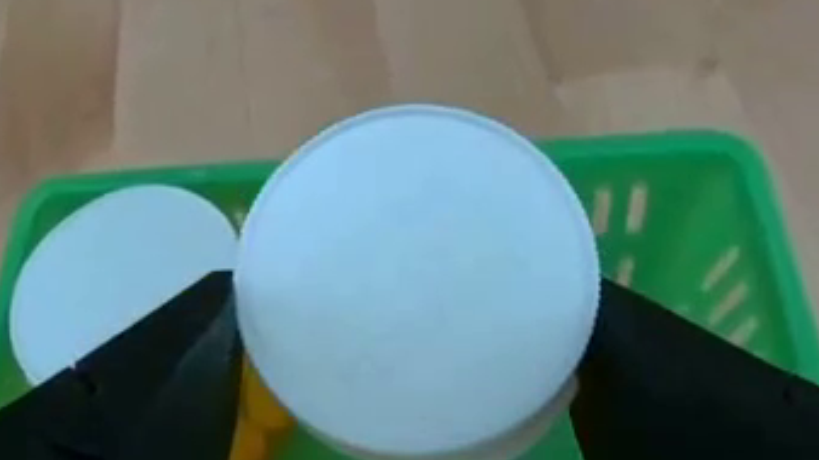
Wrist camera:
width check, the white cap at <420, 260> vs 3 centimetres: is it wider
Yes.

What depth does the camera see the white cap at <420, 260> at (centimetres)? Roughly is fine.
10

